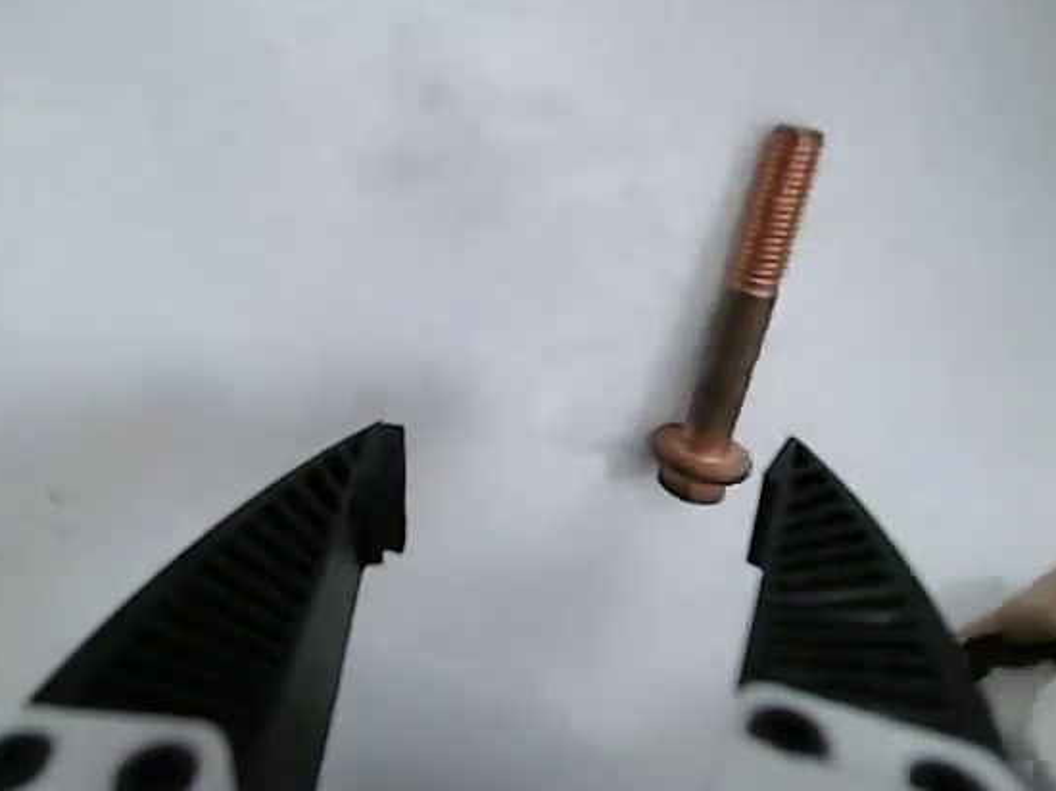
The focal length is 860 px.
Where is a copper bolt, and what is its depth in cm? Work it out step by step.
Position in the image: (738, 321)
Endpoints: (689, 502), (774, 128)
Span in the image = sqrt((774 - 689)**2 + (502 - 128)**2) = 384 px
Actual span ~ 7.8 cm
Distance = focal length * actual span / span in the image = 860 * 7.8 / 384 = 17.5 cm
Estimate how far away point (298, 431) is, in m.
0.173
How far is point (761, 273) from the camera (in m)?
0.162
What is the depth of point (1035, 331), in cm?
18.6
